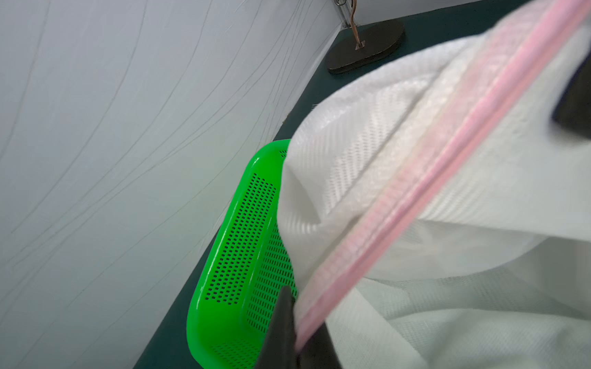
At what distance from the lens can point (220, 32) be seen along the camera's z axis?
0.516m

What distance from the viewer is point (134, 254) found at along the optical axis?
1.665 feet

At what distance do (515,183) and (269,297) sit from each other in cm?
43.2

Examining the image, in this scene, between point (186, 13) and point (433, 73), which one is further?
point (186, 13)

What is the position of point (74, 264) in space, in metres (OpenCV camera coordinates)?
(-0.403, 0.136, 0.437)

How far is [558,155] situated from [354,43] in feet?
2.202

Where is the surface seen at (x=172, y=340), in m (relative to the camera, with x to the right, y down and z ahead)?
(-0.271, 0.321, 0.536)

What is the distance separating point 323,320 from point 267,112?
63.8cm

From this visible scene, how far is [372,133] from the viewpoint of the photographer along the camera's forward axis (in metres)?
0.074

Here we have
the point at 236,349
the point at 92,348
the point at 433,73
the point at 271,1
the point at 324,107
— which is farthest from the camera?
the point at 271,1

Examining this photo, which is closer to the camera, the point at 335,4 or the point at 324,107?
the point at 324,107

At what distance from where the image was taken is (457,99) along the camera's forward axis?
5.9cm

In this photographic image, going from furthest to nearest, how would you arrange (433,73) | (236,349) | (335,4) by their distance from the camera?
(335,4) > (236,349) > (433,73)

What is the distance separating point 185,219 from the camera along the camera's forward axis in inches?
22.60

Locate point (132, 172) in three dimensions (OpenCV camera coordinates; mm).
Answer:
(-329, -24, 470)

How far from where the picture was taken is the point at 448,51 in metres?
0.062

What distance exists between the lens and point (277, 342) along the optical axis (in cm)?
6.8

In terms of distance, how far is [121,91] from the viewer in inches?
16.80

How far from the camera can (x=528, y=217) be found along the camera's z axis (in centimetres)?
7.7

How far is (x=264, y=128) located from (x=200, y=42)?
0.834ft

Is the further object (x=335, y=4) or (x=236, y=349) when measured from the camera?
(x=335, y=4)

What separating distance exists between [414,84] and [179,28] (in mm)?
552

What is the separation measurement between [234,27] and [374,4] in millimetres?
419
